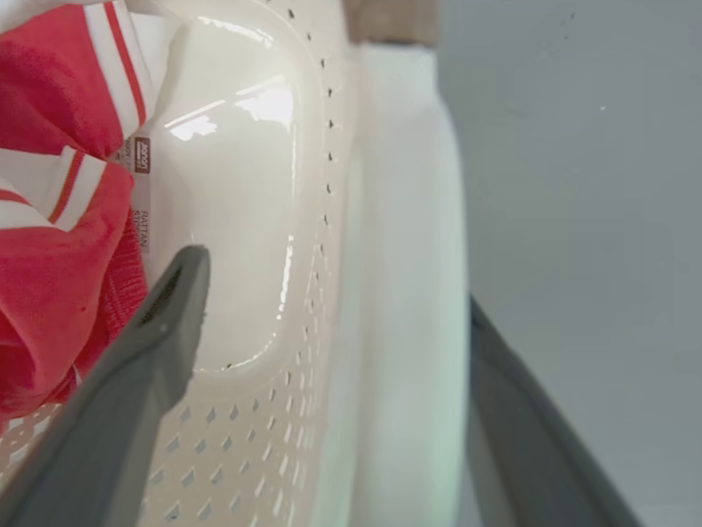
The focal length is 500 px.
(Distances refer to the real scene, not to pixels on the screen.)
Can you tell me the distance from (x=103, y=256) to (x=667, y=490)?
0.821 feet

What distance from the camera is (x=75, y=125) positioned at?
6.92 inches

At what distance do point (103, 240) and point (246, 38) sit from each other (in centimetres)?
9.5

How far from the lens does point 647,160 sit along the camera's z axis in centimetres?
19.7

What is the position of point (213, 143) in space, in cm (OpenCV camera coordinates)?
(-5.8, -5.0, 20.3)

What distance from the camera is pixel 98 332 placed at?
194mm

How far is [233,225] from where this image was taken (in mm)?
211

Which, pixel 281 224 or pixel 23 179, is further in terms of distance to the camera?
pixel 281 224

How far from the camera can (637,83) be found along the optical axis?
0.19 metres

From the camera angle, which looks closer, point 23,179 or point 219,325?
point 23,179

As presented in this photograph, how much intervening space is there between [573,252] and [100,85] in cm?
19.5

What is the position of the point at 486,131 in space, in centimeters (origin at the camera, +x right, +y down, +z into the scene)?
(5.2, -5.1, 19.7)

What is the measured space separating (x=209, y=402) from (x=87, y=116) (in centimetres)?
12.6

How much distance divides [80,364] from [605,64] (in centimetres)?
23.0

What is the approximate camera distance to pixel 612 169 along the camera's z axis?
199mm

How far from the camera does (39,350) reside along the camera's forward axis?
0.16m

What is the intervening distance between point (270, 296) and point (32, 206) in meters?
0.10

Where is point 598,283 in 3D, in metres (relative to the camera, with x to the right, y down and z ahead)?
(0.099, 0.008, 0.212)

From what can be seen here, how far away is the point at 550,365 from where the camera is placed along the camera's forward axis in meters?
0.22

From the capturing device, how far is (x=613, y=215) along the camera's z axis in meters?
0.20
